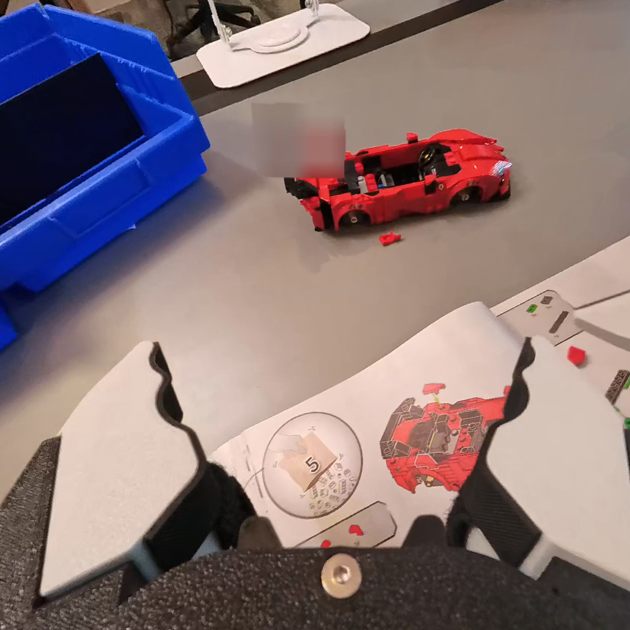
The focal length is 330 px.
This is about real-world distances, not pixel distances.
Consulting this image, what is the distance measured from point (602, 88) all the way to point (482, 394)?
35.7 centimetres

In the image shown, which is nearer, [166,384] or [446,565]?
[446,565]

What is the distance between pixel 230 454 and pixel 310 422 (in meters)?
0.051

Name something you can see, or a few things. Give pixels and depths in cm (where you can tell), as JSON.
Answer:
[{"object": "partly built red Lego car", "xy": [400, 180]}, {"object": "white stand", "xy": [285, 43], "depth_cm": 49.9}, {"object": "open instruction booklet", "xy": [332, 433], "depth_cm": 18.4}]

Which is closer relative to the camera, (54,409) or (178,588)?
(178,588)

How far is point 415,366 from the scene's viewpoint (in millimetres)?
186

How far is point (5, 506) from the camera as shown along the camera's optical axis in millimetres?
66

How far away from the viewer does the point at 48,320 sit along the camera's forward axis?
29.3 centimetres

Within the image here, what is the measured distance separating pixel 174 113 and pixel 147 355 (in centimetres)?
29.0

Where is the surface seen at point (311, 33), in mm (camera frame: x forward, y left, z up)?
(515, -1, 394)

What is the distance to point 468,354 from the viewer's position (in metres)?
0.175

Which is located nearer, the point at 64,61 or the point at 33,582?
the point at 33,582

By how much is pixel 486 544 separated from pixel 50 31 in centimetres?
64.0

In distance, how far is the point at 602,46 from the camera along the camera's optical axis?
0.357 m

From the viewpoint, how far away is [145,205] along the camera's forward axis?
32.5 cm

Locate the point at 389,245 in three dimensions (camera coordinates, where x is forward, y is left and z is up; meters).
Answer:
(0.262, -0.060, 0.052)

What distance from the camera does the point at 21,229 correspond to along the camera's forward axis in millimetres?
267

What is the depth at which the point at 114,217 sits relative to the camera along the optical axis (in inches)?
12.21
